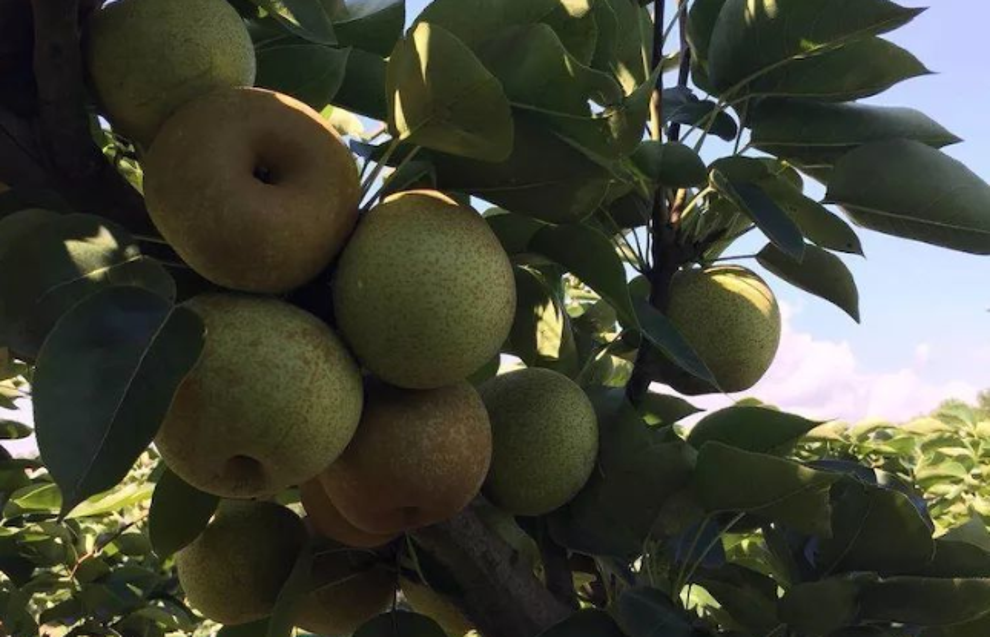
What's the distance between the green pear @ column 252, row 189 and the leaf @ column 109, row 386?
0.103 m.

Is the distance from the camera to pixel column 438, row 409 greater than the distance to the leaf @ column 109, row 386?
Yes.

Pixel column 763, row 48 farther than the green pear @ column 252, row 189 by?
0.184 m.

Give me the range from the camera to pixel column 267, row 327.
0.618 m.

What's the distance from my viewpoint to pixel column 246, row 264?
0.620 m.

how far away is pixel column 438, row 409 from pixel column 267, row 327
0.090 m.

